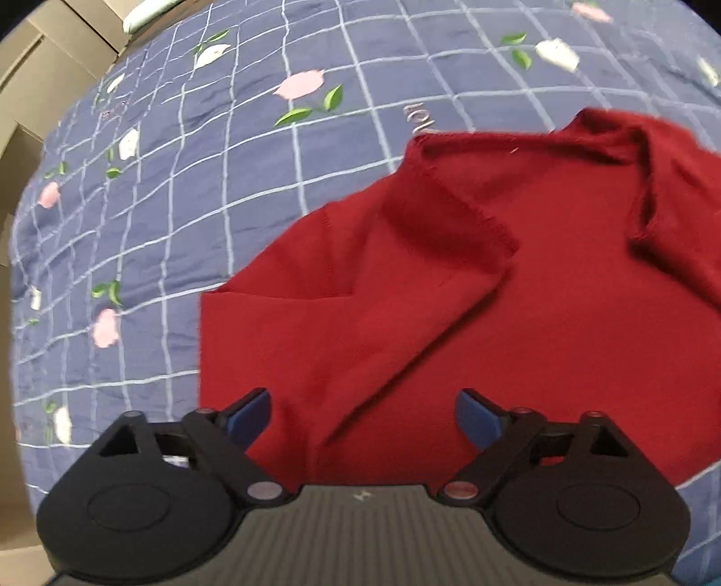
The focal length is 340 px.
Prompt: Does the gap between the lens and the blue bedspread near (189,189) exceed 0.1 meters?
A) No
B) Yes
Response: B)

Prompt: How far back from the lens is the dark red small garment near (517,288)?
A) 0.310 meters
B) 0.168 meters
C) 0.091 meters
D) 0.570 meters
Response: B)

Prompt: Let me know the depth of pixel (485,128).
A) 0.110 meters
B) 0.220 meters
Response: B)

